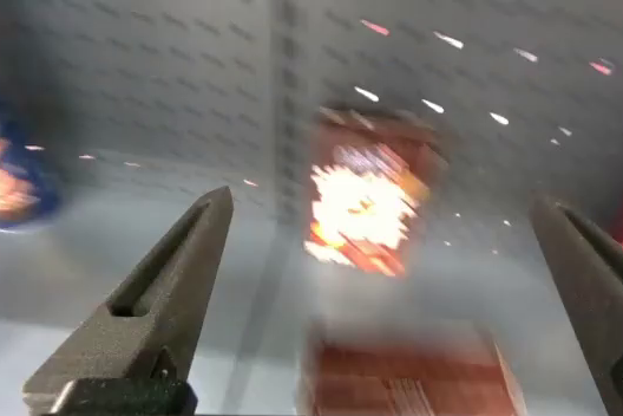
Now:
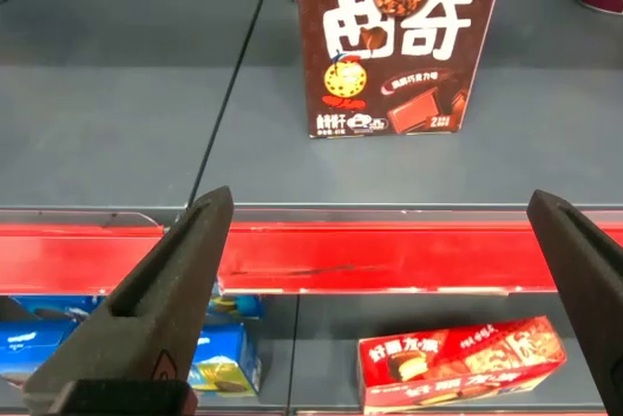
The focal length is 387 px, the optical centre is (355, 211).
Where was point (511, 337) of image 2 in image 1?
out of view
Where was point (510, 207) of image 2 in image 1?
out of view
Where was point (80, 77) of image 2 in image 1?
hidden
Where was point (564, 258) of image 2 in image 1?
on the gripper
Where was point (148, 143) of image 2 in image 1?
out of view
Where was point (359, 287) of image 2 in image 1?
out of view
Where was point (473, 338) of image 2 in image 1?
out of view
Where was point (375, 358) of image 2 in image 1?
out of view
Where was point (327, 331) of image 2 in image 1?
out of view
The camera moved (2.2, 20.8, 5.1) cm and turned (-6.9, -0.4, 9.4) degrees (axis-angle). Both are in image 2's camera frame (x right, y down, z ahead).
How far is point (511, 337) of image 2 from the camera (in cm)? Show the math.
Match in image 1: out of view, so can't triangulate
Depth ≈ 47.1 cm
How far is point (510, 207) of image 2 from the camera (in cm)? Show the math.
Match in image 1: out of view, so can't triangulate
Depth ≈ 19.9 cm
